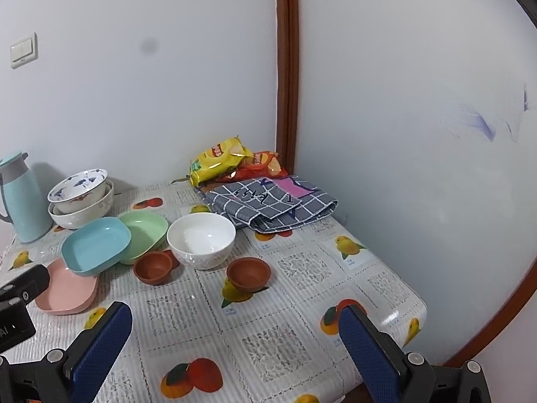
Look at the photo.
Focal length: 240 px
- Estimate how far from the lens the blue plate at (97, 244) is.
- Around 43.3 centimeters.
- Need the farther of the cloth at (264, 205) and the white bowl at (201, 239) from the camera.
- The cloth.
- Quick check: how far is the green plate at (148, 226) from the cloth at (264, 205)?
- Around 26.7 centimeters.
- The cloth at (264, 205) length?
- Around 28.3 centimeters.
